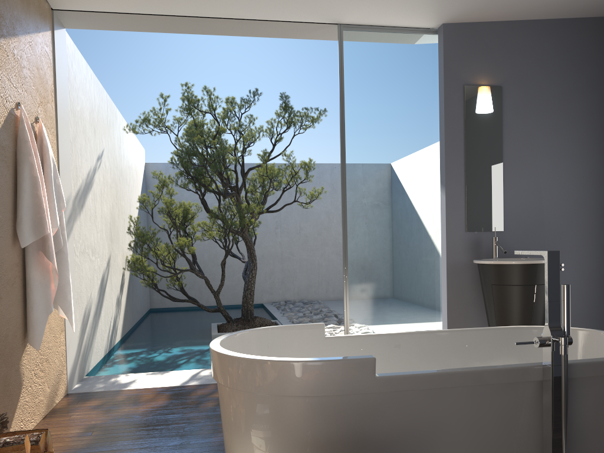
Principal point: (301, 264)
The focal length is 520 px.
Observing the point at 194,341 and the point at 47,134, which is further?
the point at 194,341

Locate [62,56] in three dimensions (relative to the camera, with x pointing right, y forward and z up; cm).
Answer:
(-195, 425, 169)

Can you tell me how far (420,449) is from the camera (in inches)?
79.2

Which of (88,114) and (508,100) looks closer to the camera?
(508,100)

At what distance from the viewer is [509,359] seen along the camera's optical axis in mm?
2941

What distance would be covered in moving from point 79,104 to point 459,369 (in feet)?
14.2

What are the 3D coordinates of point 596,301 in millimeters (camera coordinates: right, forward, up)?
(2718, 4823, -340)

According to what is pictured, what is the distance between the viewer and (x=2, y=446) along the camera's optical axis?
6.54 feet

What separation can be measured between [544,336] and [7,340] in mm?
2774

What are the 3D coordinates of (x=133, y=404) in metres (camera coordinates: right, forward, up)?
(-1.23, 3.79, -1.02)

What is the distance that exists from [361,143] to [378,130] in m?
0.19

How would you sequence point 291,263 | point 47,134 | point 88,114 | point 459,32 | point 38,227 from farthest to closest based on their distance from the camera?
1. point 291,263
2. point 88,114
3. point 459,32
4. point 47,134
5. point 38,227

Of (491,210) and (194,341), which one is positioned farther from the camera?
(194,341)

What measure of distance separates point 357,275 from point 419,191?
932 mm

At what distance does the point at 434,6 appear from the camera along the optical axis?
163 inches

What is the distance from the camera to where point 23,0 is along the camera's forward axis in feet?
11.2

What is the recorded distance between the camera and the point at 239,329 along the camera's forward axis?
7.07 m

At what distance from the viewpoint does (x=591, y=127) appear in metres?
4.76

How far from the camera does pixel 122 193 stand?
710 centimetres

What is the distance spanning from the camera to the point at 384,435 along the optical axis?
1.98m

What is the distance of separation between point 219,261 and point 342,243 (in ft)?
19.5

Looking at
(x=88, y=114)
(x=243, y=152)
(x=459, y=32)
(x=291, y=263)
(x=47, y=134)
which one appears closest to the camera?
(x=47, y=134)

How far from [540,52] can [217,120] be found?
3626mm
